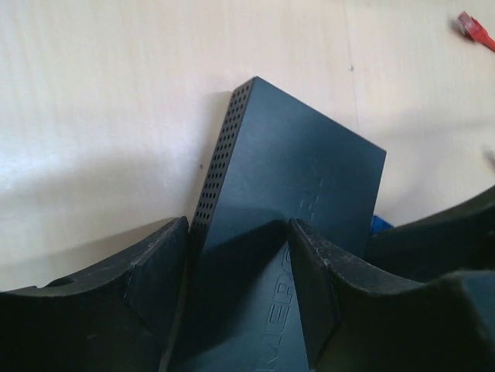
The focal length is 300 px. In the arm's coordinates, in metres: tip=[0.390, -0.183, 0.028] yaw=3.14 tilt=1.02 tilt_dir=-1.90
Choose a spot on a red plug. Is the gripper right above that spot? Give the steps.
Red plug: at (472, 29)
Where the gripper would land: (237, 223)
Offset right in the picture ≈ 0.232 m
Offset up in the picture ≈ 0.163 m
Picture right, in the arm's axes = (cos(yaw), sin(yaw)) = (cos(3.14), sin(3.14)) = (-1.000, 0.002)
Picture up, in the arm's axes = (-sin(yaw), cos(yaw)) = (-0.002, -1.000)
Move = offset right × picture right + offset up × picture up = 0.232 × (-1.000, 0.002) + 0.163 × (-0.002, -1.000) = (-0.232, -0.163) m
Target = tip + move = (0.390, -0.183) + (-0.232, -0.163) = (0.158, -0.346) m
Length of the move = √((-0.232)² + (-0.163)²) = 0.284 m
Lined up (within 0.02 m)? 0.284 ≥ 0.02, so no
